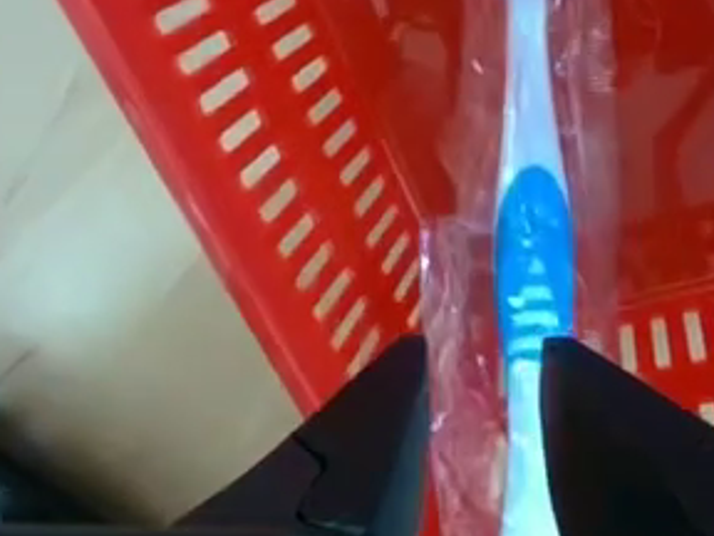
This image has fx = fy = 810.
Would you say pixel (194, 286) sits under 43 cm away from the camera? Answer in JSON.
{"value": true}
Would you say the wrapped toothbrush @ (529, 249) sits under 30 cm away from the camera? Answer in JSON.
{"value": true}
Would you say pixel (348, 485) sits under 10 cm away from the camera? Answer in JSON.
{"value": true}
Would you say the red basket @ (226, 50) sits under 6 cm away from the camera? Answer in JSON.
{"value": false}
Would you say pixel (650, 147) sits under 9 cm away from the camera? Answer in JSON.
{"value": false}
